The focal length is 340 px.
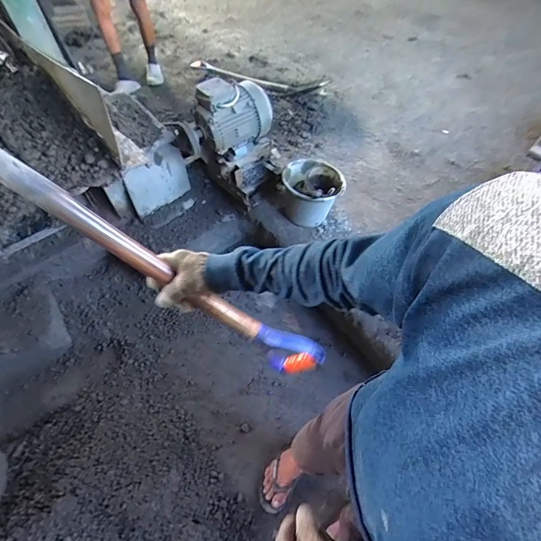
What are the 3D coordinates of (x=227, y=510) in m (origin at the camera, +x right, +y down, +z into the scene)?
(-0.138, 0.770, 1.109)

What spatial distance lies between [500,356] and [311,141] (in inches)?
70.74

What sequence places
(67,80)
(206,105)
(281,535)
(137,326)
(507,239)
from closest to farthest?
(507,239) → (281,535) → (67,80) → (206,105) → (137,326)

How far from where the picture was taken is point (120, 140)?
87.4 centimetres

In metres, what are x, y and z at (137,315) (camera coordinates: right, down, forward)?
(-0.562, 0.192, 1.456)

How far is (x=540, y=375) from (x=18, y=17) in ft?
4.115

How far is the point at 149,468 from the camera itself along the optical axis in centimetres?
109.3

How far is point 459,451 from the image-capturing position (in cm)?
21.5

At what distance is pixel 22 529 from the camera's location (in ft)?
2.893

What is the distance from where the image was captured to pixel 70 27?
205.3cm

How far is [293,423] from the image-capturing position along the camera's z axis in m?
1.228

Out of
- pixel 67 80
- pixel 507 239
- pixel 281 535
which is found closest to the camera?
pixel 507 239

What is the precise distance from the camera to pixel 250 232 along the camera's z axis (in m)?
1.599

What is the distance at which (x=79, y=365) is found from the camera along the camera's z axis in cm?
134.7

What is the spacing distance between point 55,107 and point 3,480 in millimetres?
1100

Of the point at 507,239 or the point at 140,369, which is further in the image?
the point at 140,369

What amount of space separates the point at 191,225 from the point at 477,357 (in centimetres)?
145.2

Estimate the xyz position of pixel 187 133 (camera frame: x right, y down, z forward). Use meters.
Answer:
(-0.322, -0.533, 1.343)

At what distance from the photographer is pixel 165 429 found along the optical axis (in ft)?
3.974

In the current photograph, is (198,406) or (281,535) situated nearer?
(281,535)

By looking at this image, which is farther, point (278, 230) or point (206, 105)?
point (278, 230)

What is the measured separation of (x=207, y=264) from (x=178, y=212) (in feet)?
3.602

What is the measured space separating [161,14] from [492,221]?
2793 mm
